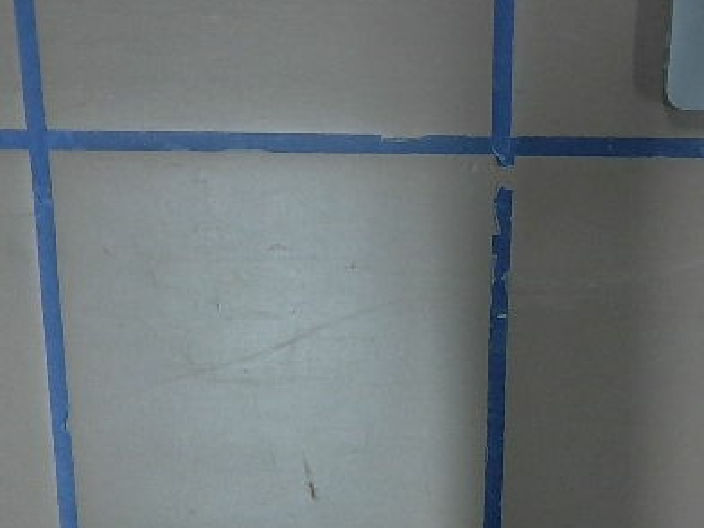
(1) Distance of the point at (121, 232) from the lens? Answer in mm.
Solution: Looks like 460 millimeters.
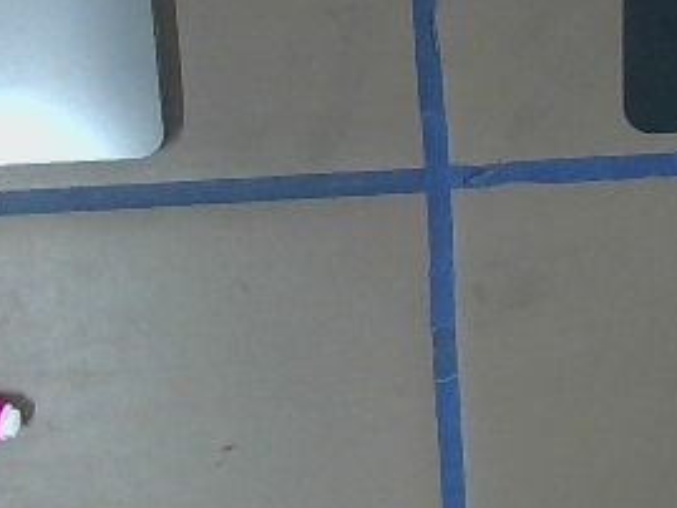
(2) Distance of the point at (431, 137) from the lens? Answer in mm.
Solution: Looks like 459 millimeters.
